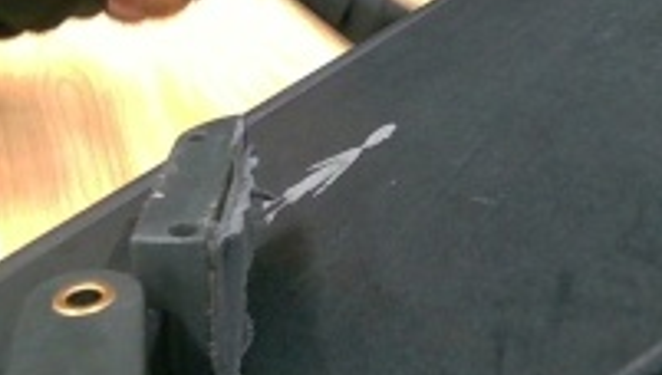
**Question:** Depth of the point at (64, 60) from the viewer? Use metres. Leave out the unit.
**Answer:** 0.398

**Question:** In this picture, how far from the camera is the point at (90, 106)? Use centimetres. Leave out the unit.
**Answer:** 37.0

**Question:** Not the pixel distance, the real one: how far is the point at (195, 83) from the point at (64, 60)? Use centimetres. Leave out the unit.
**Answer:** 8.3

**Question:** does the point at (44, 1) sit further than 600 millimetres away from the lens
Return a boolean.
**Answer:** False

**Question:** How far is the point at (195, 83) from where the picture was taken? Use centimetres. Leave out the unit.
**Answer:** 38.1

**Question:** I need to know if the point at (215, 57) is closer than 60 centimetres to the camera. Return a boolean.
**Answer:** True

